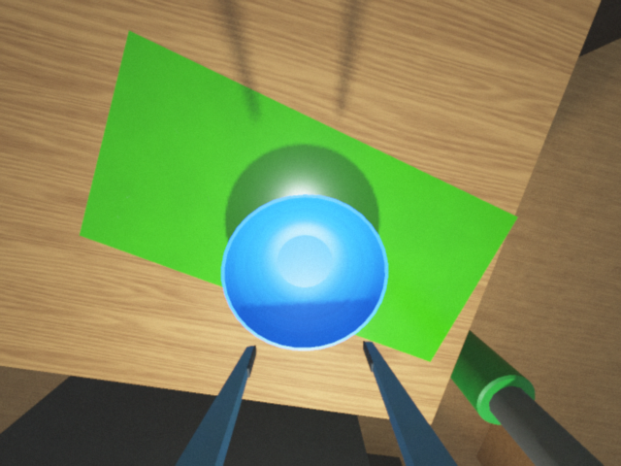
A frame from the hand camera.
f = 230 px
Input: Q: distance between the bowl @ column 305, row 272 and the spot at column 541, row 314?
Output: roughly 165.5 cm
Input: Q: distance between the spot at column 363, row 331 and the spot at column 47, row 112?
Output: roughly 46.5 cm
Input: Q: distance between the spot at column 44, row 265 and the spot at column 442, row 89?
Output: roughly 53.3 cm
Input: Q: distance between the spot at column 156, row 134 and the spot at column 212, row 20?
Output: roughly 13.5 cm
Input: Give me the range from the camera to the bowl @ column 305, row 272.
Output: About 29.9 cm from the camera.
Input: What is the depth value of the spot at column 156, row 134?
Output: Maybe 26.0 cm.
